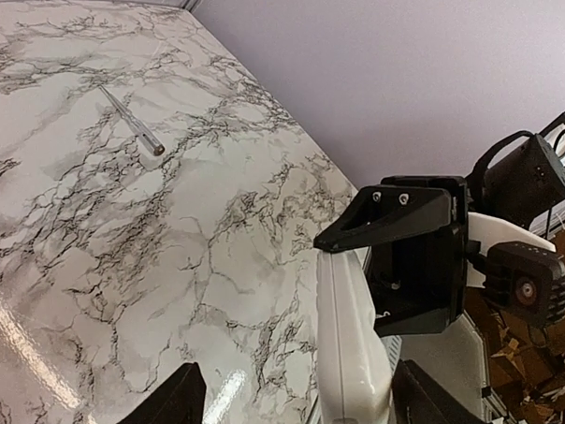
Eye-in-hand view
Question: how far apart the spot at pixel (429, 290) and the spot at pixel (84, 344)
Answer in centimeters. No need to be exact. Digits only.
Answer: 25

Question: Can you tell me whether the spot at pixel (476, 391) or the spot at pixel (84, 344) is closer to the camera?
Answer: spot at pixel (84, 344)

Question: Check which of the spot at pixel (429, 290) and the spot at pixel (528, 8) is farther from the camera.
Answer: spot at pixel (528, 8)

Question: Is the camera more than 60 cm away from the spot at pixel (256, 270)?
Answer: no

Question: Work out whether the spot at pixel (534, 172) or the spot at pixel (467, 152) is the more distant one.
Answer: spot at pixel (467, 152)

